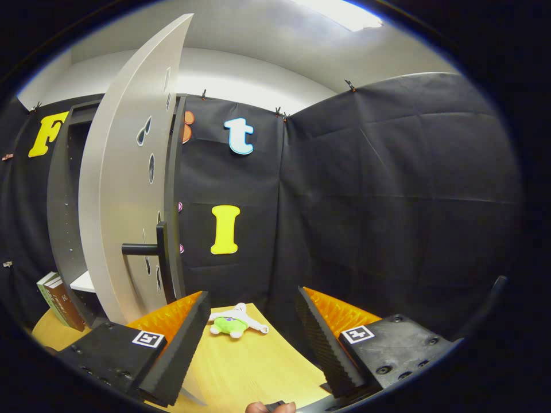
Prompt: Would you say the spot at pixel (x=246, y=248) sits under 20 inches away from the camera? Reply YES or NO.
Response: NO.

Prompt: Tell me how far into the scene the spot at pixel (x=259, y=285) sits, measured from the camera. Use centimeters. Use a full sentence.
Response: The spot at pixel (x=259, y=285) lies at roughly 126.2 centimeters from the camera.

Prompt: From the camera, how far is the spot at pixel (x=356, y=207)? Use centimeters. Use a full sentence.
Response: The range from the camera to the spot at pixel (x=356, y=207) is 80.3 centimeters.

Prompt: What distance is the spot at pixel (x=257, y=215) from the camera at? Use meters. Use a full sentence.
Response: The distance between the lens and the spot at pixel (x=257, y=215) is 1.223 meters.

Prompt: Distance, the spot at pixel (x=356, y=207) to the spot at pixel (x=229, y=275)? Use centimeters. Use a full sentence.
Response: From the spot at pixel (x=356, y=207) to the spot at pixel (x=229, y=275) it is 90.5 centimeters.

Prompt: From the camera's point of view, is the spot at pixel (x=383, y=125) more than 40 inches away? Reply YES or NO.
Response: NO.

